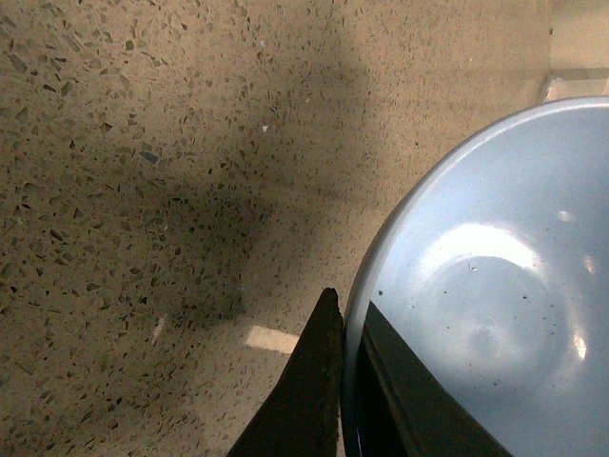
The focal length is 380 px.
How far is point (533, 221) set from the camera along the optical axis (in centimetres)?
13.5

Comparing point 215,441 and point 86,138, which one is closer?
point 86,138

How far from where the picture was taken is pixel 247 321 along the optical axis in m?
0.153

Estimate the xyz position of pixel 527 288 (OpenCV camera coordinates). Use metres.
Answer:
(0.083, 0.020, 0.141)

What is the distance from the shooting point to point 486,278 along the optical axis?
0.137 m

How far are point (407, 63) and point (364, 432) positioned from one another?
8.10 inches

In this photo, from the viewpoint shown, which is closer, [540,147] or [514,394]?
[540,147]

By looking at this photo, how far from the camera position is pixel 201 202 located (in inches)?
4.92

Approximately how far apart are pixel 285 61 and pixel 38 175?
9.5 cm

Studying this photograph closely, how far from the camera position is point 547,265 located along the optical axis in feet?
0.462

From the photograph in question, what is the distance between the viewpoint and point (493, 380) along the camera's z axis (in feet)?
0.447

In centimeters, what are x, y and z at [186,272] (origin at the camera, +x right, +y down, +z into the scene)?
(-3.9, 1.3, 12.5)

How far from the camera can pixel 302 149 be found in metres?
0.162

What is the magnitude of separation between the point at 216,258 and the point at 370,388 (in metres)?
0.079

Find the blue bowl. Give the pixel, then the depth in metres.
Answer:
(477, 285), 0.137 metres

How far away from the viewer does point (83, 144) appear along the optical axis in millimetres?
92

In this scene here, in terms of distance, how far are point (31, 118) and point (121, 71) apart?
2.4 centimetres
